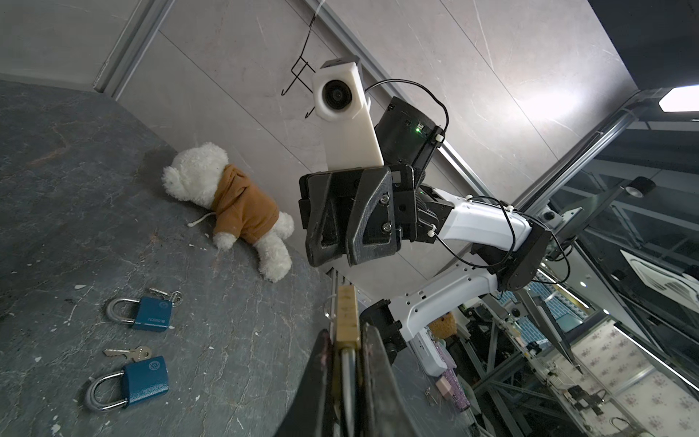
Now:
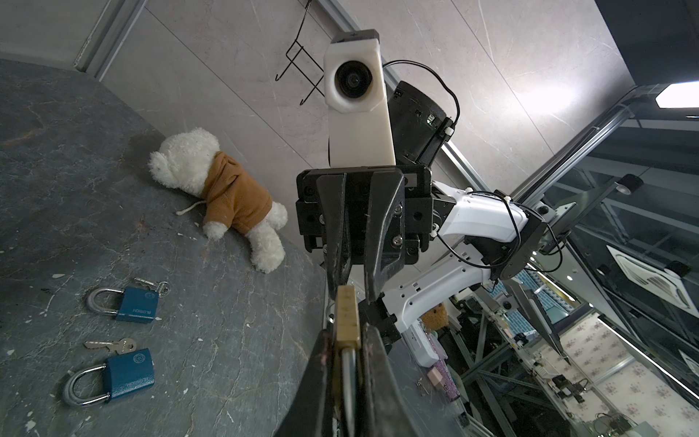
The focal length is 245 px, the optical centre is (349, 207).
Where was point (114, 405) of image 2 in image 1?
[131, 410]
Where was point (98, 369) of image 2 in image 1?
[117, 375]
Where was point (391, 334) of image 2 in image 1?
[397, 341]
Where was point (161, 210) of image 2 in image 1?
[173, 222]
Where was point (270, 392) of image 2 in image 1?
[279, 399]
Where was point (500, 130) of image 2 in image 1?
[503, 137]
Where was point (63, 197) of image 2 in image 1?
[84, 212]
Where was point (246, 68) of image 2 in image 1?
[253, 84]
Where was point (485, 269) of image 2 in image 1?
[490, 277]
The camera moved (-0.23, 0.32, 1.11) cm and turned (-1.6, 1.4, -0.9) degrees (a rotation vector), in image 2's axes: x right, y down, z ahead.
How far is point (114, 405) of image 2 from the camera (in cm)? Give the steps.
Match in image 1: (131, 410)
Lens distortion: small, but non-square pixels can throw off triangulation
Depth by eye: about 22.8 cm
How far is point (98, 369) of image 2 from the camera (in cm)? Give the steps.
Match in image 1: (117, 375)
Lens distortion: small, but non-square pixels can throw off triangulation
Depth by eye: about 23.1 cm
